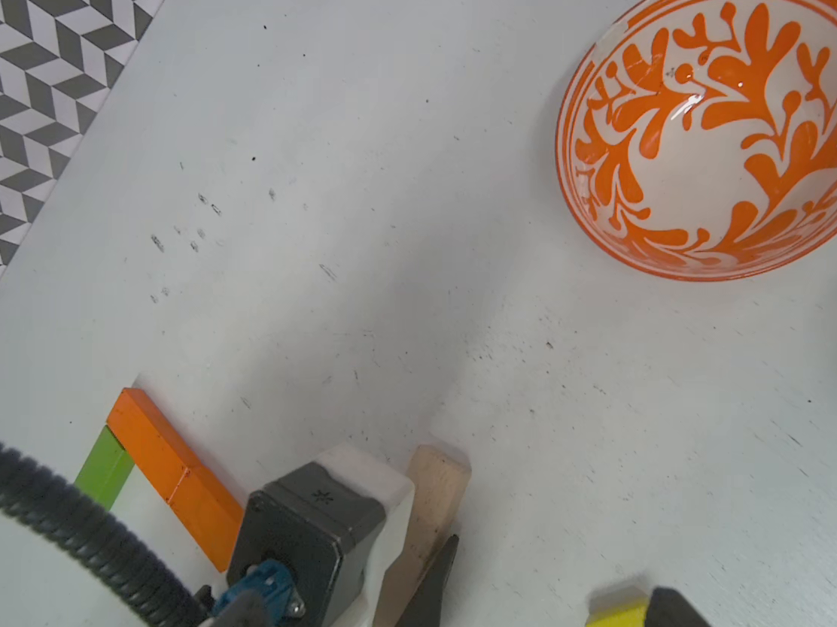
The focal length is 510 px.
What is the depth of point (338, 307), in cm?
30.6
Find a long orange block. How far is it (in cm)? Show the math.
Pixel: (175, 470)
Endpoints: (157, 493), (200, 460)
Size in pixels = √((200 − 157)² + (493 − 460)²) = 54 px
Real size ≈ 3.5 cm
Depth = focal length × real size ÷ size in pixels = 510 × 3.5 ÷ 54 = 33.1 cm
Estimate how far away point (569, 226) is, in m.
0.257
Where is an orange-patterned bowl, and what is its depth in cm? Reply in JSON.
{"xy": [609, 97], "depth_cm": 23.8}
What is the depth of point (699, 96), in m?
0.240
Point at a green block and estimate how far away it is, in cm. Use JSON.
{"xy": [105, 474], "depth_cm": 35.1}
